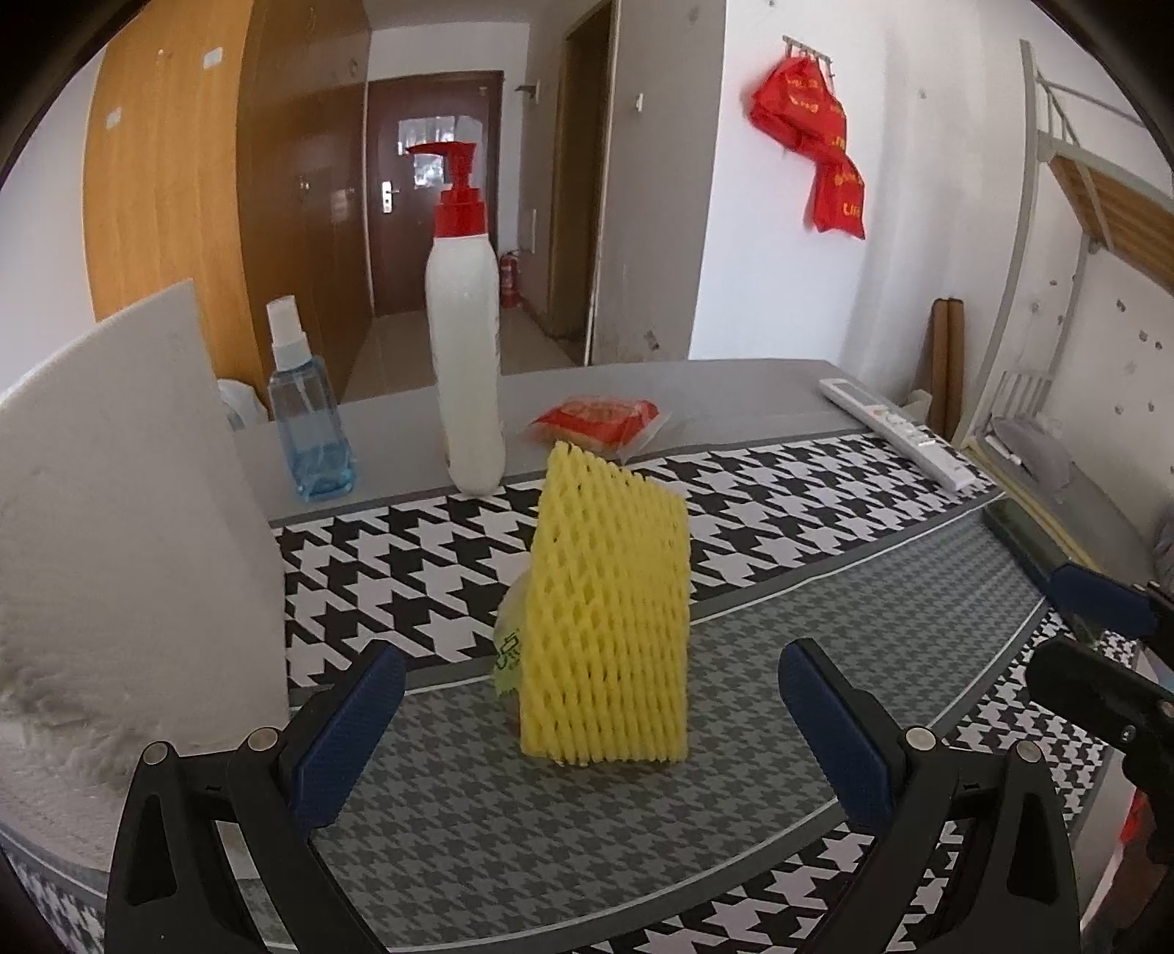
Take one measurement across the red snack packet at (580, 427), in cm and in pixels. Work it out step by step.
Real size ≈ 8.7 cm
Edge pixels: (532, 426), (657, 430)
Size in pixels = √((657 - 532)² + (430 - 426)²) = 125 px
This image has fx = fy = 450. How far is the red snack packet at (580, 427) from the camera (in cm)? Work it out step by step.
Distance from the camera = focal length × real size / size in pixels = 450 × 8.7 / 125 = 31.3 cm
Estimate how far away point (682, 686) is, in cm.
15.8
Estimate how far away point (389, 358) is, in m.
2.426
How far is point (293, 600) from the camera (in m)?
0.194
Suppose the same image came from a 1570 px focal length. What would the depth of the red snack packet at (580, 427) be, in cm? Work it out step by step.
Distance from the camera = focal length × real size / size in pixels = 1570 × 8.7 / 125 = 109.3 cm
